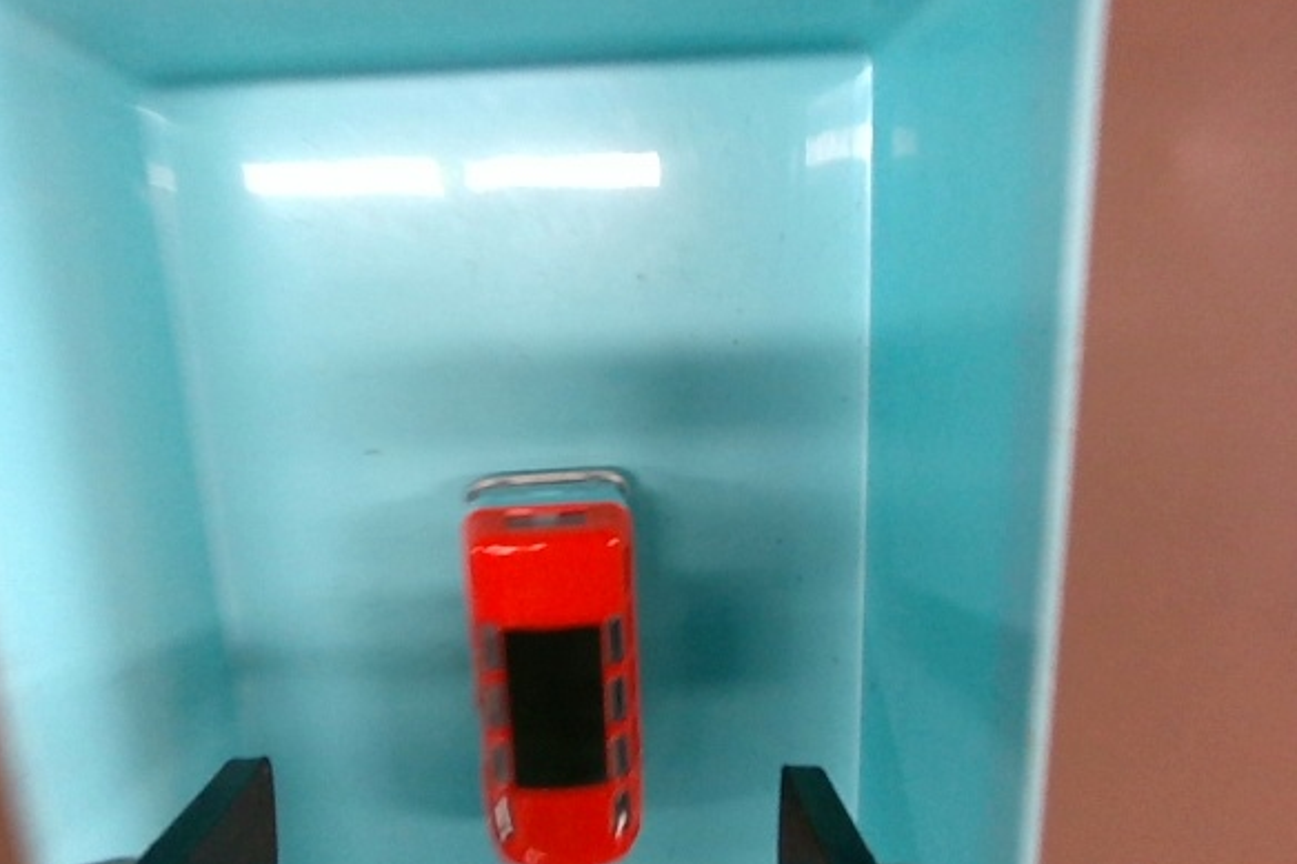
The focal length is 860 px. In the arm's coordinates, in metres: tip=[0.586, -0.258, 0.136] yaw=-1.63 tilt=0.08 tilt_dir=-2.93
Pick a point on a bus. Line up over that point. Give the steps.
Bus: pixel (554, 682)
Where the gripper would land: (543, 640)
Gap right in the picture ≈ 0.003 m
Gap up in the picture ≈ -0.013 m
Picture right, in the arm's axes = (cos(yaw), sin(yaw)) = (cos(-1.63), sin(-1.63)) = (-0.059, -0.998)
Picture up, in the arm's axes = (-sin(yaw), cos(yaw)) = (0.998, -0.059)
Move = gap right × picture right + gap up × picture up = 0.003 × (-0.059, -0.998) + (-0.013) × (0.998, -0.059) = (-0.013, -0.002) m
New position = tip + move = (0.586, -0.258) + (-0.013, -0.002) = (0.573, -0.260) m
Distance to move = √((-0.013)² + (-0.002)²) = 0.013 m
Lined up before moving (within 0.02 m)? 0.013 < 0.02, so yes
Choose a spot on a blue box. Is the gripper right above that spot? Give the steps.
Blue box: pixel (953, 496)
Where the gripper would land: (543, 640)
Gap right in the picture ≈ 0.113 m
Gap up in the picture ≈ 0.038 m
Picture right, in the arm's axes = (cos(yaw), sin(yaw)) = (cos(-1.63), sin(-1.63)) = (-0.059, -0.998)
Picture up, in the arm's axes = (-sin(yaw), cos(yaw)) = (0.998, -0.059)
Move = gap right × picture right + gap up × picture up = 0.113 × (-0.059, -0.998) + 0.038 × (0.998, -0.059) = (0.031, -0.115) m
New position = tip + move = (0.586, -0.258) + (0.031, -0.115) = (0.617, -0.373) m
Distance to move = √(0.031² + (-0.115)²) = 0.119 m
Lined up (within 0.02 m)? 0.119 ≥ 0.02, so no
